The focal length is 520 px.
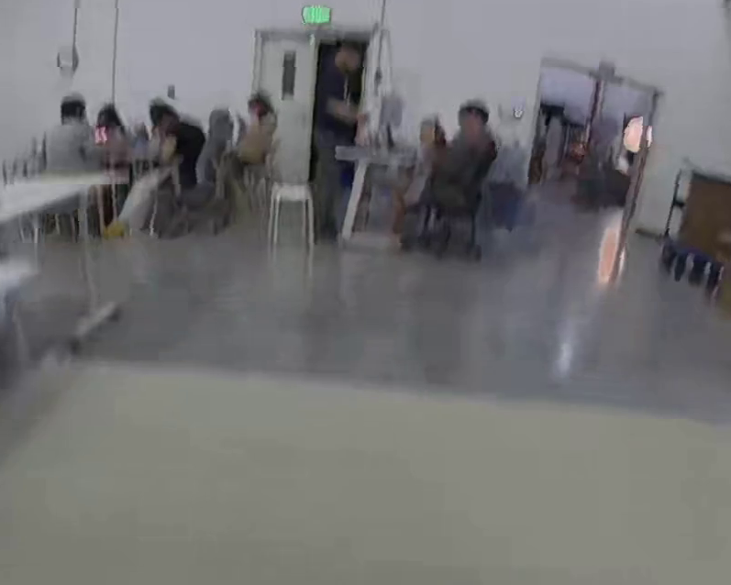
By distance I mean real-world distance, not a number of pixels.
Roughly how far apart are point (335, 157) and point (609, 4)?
4540 mm

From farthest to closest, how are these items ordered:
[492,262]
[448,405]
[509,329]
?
[492,262], [509,329], [448,405]

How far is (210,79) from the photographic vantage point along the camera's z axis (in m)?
6.378

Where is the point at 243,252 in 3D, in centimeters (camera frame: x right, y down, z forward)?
(-94.5, -33.1, 404.9)

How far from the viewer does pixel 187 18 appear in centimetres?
611.0

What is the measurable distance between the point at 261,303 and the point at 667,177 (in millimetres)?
6037

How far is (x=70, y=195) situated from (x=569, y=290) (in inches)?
133.18

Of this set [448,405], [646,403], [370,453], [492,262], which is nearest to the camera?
[370,453]

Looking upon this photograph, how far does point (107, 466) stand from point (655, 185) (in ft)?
24.260

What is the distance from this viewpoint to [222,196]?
462.7 cm

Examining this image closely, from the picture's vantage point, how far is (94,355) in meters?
2.293

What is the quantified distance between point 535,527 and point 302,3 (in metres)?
6.749

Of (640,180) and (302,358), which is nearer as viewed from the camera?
(302,358)

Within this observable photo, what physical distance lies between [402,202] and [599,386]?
2248mm

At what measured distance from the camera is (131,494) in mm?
767

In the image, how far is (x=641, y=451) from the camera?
959 mm

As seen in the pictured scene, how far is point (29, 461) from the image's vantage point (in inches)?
32.42

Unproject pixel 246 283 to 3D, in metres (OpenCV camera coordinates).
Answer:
(-0.768, -0.073, 3.361)

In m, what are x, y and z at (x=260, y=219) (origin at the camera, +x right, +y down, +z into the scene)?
(-1.027, -0.740, 5.142)

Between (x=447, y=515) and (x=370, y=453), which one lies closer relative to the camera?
(x=447, y=515)

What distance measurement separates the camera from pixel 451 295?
342.9cm

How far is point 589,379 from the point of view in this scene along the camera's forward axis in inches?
97.45

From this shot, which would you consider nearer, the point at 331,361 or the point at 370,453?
the point at 370,453
